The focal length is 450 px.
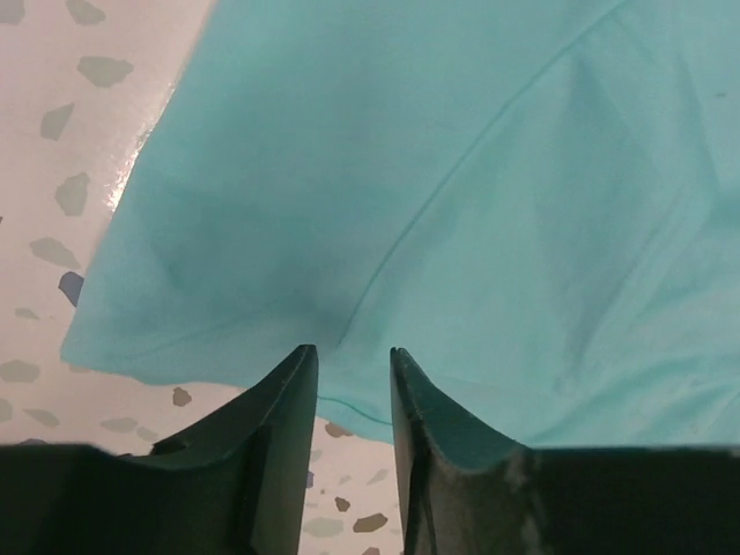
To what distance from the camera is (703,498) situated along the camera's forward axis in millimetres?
32

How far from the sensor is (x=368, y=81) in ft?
0.516

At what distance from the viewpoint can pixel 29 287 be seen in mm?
171

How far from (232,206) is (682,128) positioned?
0.605ft

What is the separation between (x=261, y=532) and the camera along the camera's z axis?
0.072 m

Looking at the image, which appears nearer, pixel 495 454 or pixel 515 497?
pixel 515 497

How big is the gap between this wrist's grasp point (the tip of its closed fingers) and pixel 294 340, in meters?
0.060

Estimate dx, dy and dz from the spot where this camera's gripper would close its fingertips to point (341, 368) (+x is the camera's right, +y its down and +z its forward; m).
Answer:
(-0.009, 0.016, 0.063)

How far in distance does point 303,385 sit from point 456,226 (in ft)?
0.338

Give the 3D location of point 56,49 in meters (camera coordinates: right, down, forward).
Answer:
(-0.100, -0.072, 0.139)

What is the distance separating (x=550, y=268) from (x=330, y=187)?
10.7 centimetres

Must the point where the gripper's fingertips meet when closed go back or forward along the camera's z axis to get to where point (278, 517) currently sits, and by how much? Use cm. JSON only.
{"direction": "back", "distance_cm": 6.4}

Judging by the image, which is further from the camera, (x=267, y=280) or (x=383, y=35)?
(x=267, y=280)

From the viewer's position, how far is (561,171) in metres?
0.184

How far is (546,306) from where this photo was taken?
21.4cm

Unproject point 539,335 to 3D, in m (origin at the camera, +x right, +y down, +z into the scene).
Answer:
(0.080, 0.027, 0.222)

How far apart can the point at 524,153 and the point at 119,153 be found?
0.150 metres

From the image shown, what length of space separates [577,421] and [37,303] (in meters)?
0.269

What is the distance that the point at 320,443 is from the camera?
0.232 metres

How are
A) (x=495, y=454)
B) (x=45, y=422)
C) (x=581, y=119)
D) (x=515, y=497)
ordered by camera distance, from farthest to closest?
1. (x=45, y=422)
2. (x=581, y=119)
3. (x=495, y=454)
4. (x=515, y=497)

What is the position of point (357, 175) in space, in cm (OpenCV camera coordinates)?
(-0.7, -4.0, 17.2)

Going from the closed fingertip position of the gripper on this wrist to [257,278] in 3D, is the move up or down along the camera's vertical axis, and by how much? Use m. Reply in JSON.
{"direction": "up", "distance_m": 0.026}

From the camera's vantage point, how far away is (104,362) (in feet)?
0.626

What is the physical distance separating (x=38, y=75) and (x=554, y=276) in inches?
8.26

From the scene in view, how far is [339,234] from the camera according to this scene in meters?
0.181

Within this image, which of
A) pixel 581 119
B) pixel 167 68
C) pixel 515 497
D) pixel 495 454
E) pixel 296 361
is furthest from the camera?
pixel 581 119

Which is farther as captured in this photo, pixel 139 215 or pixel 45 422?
pixel 45 422
